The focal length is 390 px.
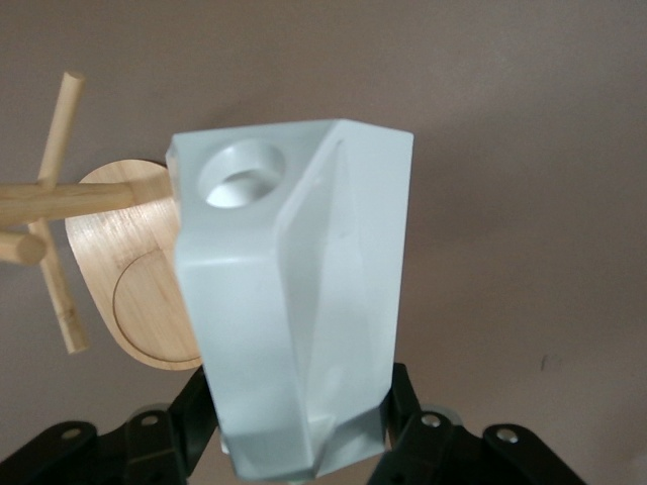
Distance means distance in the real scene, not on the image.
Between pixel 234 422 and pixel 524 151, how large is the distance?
420 millimetres

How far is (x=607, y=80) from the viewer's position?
0.414 metres

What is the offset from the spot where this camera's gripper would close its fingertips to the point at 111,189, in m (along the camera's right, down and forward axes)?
(-0.176, -0.112, 0.173)

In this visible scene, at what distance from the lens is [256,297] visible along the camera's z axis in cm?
8.3

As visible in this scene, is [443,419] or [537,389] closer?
[443,419]

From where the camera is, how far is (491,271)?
1.425ft

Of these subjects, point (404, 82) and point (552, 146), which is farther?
point (552, 146)

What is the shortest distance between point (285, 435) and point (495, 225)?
0.383 m

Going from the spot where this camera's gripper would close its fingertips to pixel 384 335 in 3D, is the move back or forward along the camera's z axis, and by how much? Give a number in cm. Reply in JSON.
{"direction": "back", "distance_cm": 3.8}

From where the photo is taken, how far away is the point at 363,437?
5.03 inches

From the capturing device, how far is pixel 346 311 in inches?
4.43

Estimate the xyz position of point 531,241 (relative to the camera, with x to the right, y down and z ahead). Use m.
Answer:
(0.228, -0.006, 0.434)

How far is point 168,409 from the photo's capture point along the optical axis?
0.119m

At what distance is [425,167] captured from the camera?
1.341 ft

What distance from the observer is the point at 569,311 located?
1.484 feet

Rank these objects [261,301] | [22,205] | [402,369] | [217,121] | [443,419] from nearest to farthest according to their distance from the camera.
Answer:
[261,301], [443,419], [402,369], [22,205], [217,121]

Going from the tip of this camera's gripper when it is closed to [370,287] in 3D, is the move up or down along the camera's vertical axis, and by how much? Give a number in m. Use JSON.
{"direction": "up", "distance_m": 0.050}

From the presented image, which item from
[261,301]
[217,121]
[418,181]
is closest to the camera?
[261,301]

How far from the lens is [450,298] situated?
17.10 inches

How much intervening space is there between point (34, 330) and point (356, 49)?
430mm

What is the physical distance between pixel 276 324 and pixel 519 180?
0.409m

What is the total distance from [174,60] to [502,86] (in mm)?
329

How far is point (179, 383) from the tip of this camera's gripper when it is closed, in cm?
30.5

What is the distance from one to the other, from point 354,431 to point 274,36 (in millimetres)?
365

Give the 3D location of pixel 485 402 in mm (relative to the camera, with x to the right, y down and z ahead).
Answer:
(188, 184, 460)

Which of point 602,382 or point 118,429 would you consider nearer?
point 118,429

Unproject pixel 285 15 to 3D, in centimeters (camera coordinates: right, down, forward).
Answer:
(-3.9, -22.1, 37.2)
